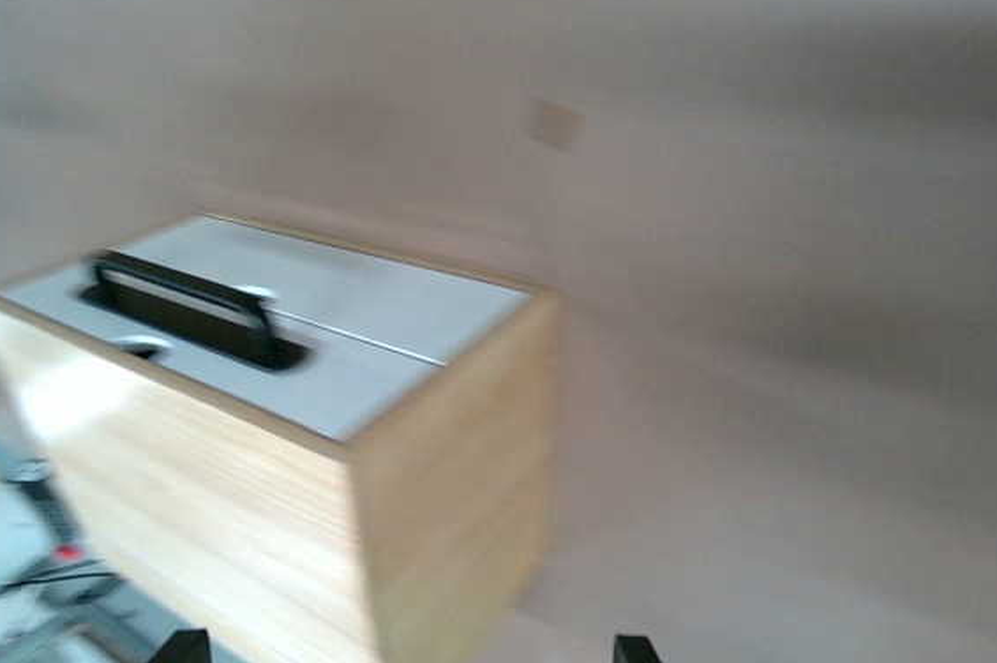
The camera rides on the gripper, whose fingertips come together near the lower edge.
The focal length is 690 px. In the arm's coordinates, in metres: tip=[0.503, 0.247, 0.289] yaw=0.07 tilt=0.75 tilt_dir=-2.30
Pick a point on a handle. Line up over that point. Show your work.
Handle: at (224, 318)
Spot straight below the gripper: (737, 249)
Offset right in the image ≈ -0.245 m
Offset up in the image ≈ -0.045 m
Image right, in the arm's axes = (cos(yaw), sin(yaw)) = (cos(0.07), sin(0.07)) = (0.998, 0.070)
Image up, in the arm's axes = (-sin(yaw), cos(yaw)) = (-0.070, 0.998)
Move = offset right * image right + offset up * image up = -0.245 * (0.998, 0.070) + (-0.045) * (-0.070, 0.998) = (-0.241, -0.062) m
New position = tip + move = (0.503, 0.247) + (-0.241, -0.062) = (0.262, 0.185) m
Length of the move = sqrt((-0.241)^2 + (-0.062)^2) = 0.249 m
Already lined up (within 0.02 m)? 0.249 >= 0.02, so no
